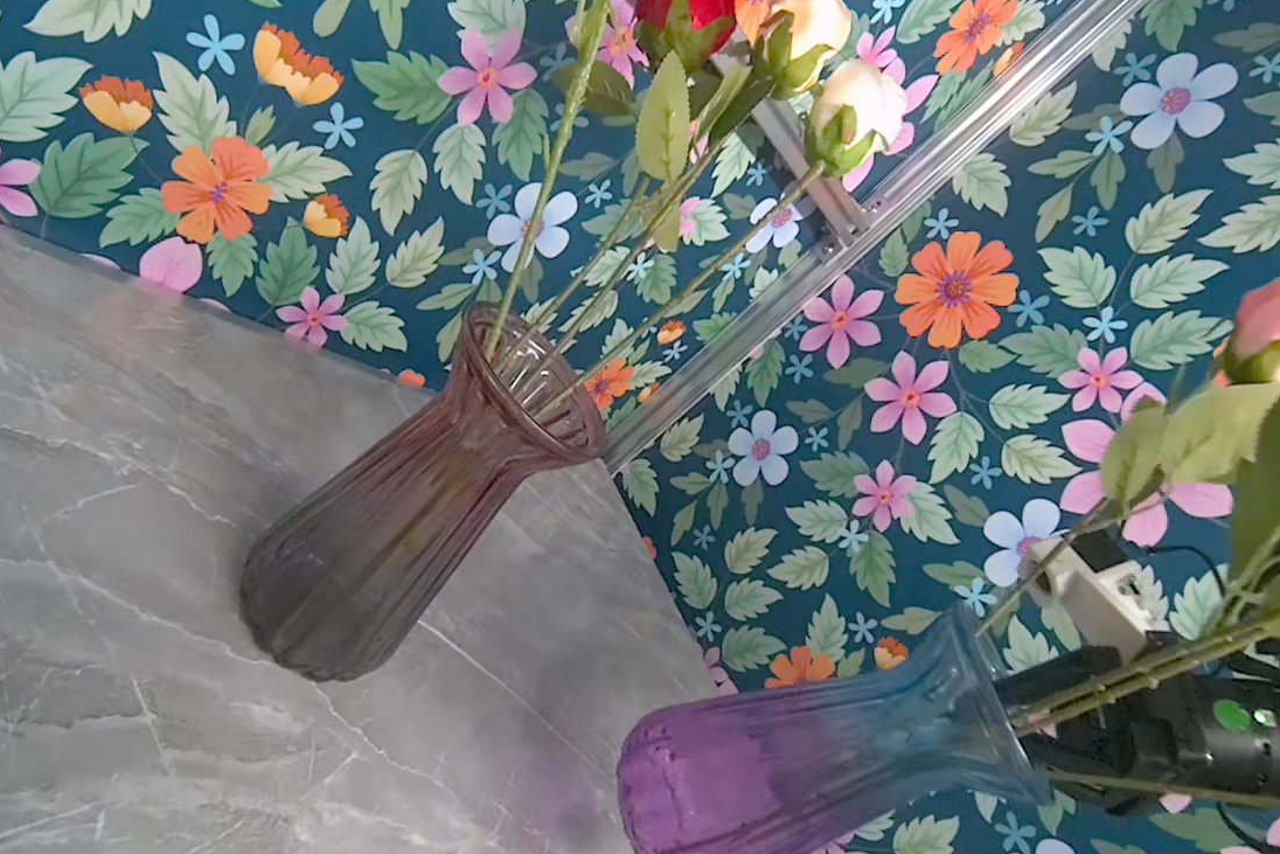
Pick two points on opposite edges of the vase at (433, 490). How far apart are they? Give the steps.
Physical span ≈ 23.1 cm
Edges: (276, 660), (560, 355)
Span in the image = √((560 − 276)² + (660 − 355)²) = 417 px
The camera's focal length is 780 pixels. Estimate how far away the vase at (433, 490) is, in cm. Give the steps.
Depth = focal length × physical span ÷ span in the image = 780 × 23.1 ÷ 417 = 43.2 cm
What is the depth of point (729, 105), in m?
0.459
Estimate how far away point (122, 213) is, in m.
0.540
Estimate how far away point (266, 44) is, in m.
0.504
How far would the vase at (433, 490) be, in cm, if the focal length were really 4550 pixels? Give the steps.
Depth = focal length × physical span ÷ span in the image = 4550 × 23.1 ÷ 417 = 252.1 cm
